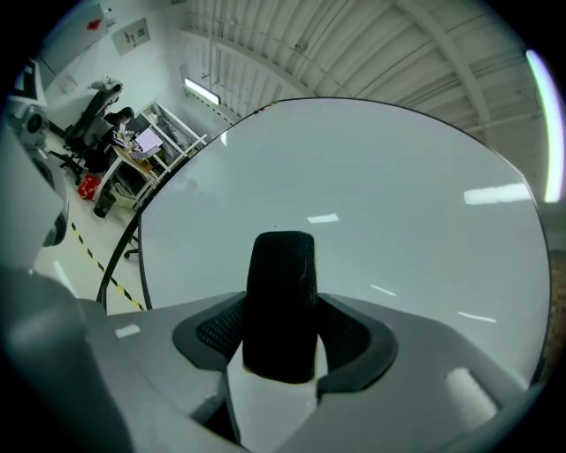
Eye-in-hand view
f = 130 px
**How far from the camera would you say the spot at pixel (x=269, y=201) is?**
About 0.203 m

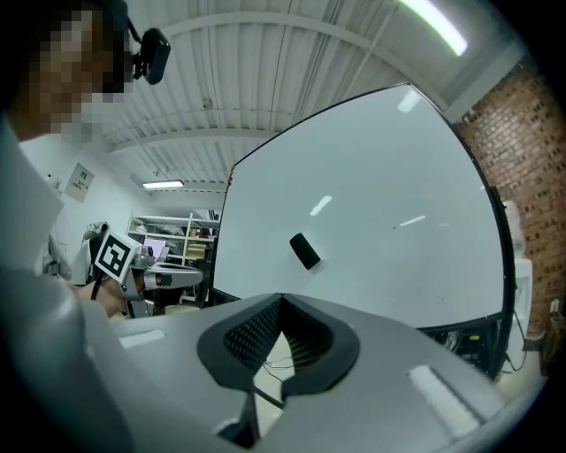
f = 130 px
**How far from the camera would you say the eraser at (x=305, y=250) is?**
About 0.386 m

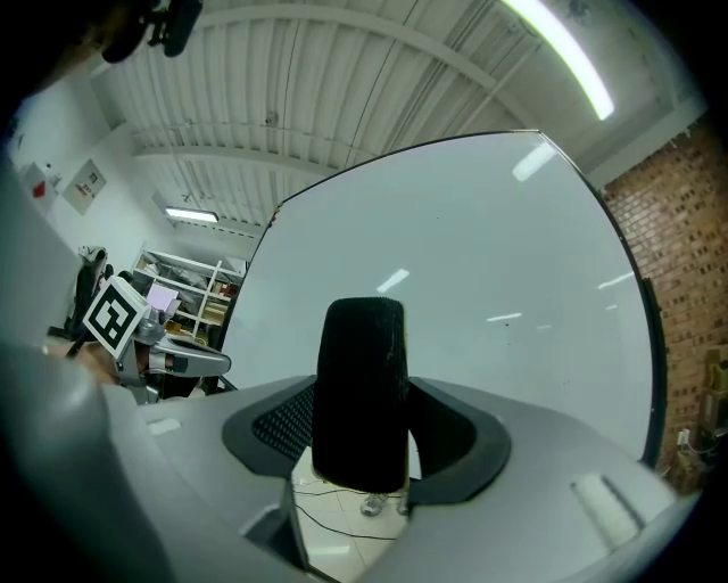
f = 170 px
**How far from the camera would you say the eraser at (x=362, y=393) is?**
About 0.088 m

